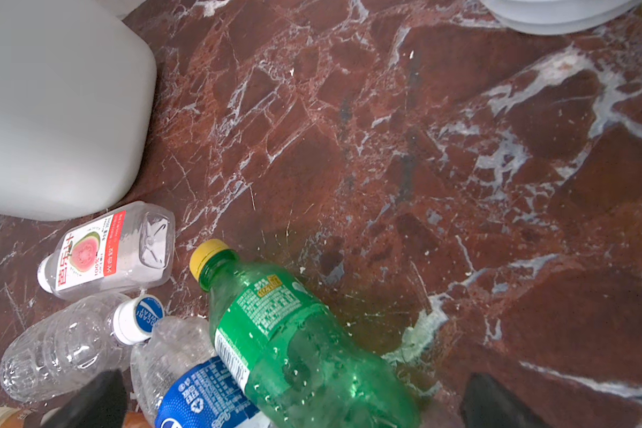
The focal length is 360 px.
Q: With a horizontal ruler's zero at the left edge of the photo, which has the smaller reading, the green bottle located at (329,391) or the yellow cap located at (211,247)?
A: the yellow cap
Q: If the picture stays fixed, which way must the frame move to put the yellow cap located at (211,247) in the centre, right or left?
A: left
